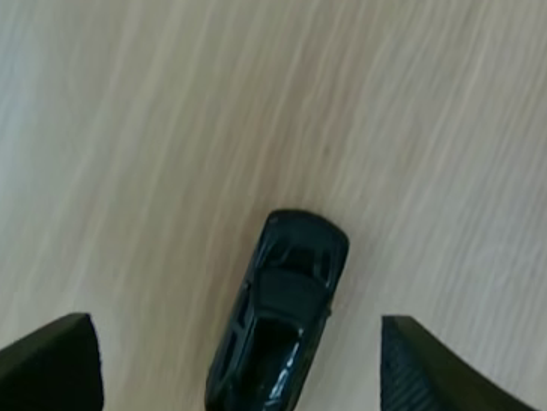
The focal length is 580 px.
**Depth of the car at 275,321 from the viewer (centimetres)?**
17.1cm

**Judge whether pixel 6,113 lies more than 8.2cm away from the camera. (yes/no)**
yes

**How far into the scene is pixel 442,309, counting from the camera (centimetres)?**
19.4cm

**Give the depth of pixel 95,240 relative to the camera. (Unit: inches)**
7.4in

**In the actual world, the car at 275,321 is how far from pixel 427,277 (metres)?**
0.056m

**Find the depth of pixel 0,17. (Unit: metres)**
0.185m

